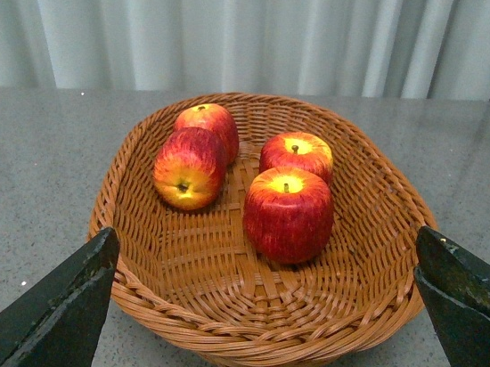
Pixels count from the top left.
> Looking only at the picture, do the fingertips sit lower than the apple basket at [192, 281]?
no
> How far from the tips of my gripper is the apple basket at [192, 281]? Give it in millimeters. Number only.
172
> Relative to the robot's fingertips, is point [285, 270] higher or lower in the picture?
lower
